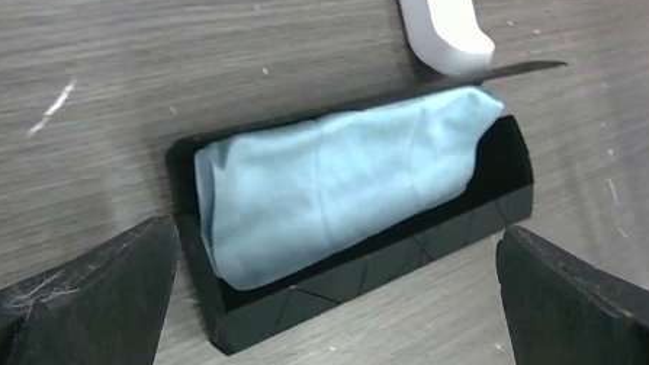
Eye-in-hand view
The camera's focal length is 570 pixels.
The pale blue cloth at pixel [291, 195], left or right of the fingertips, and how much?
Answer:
left 1.9 cm
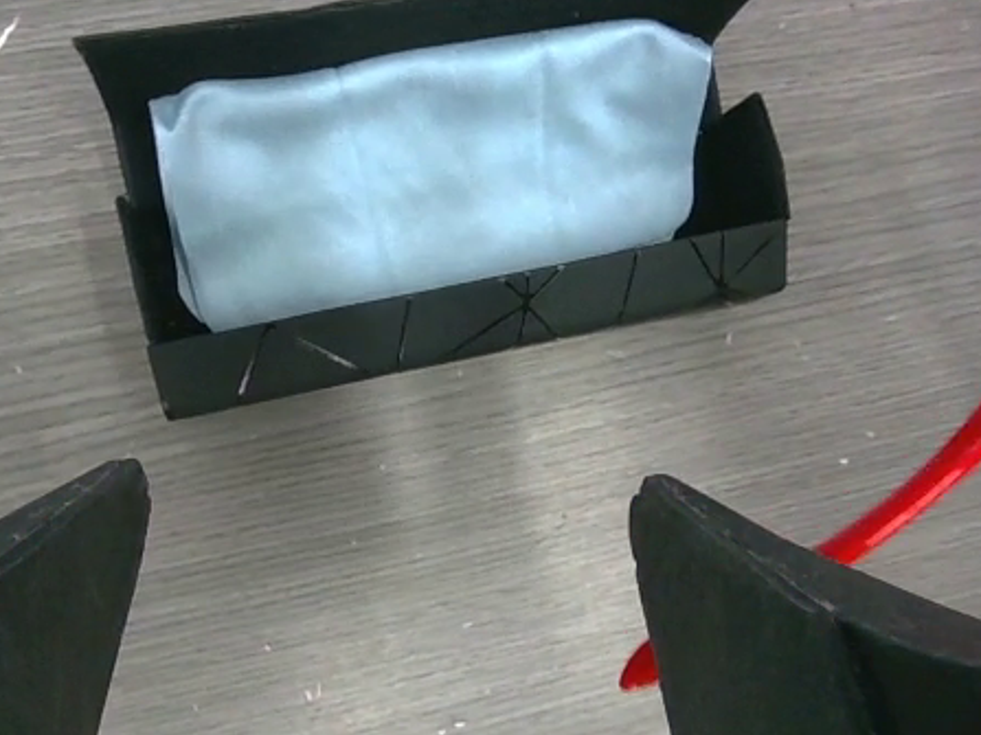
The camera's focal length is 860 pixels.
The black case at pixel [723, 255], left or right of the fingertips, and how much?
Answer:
right 8.2 cm
